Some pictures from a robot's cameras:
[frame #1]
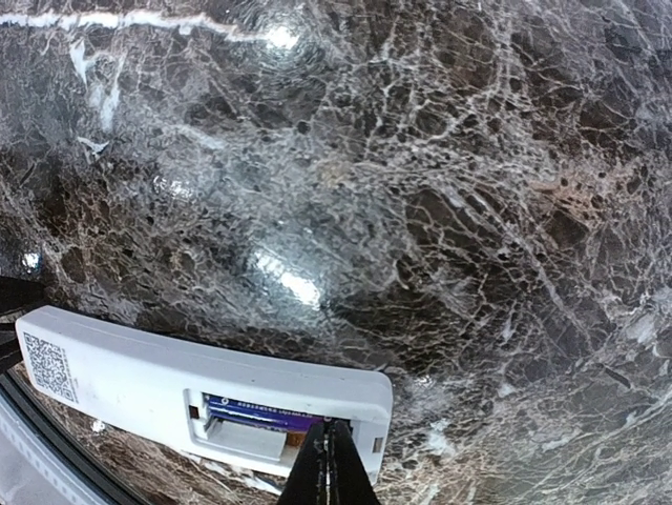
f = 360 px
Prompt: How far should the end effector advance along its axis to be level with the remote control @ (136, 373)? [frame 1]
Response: 1.0 centimetres along the approach axis.

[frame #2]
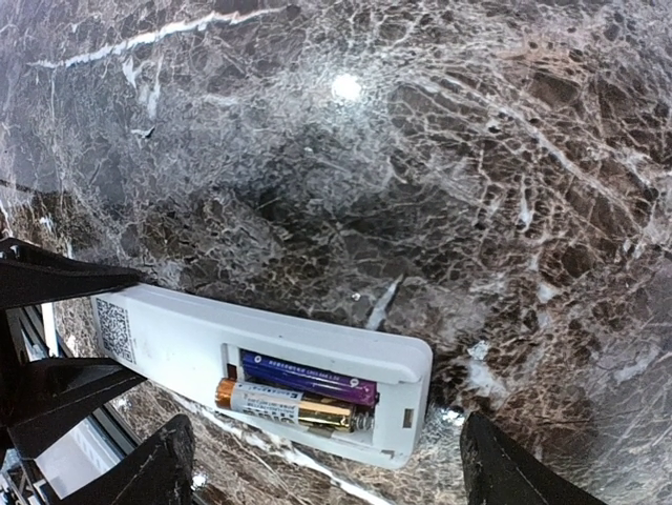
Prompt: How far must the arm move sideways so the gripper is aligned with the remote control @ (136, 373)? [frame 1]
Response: It's 6.0 centimetres to the left.

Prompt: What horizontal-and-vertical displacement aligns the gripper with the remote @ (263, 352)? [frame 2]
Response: Move the gripper 1.9 centimetres to the left and 1.7 centimetres up.

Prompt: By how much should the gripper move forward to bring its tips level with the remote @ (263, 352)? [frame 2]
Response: Around 1.7 centimetres forward.

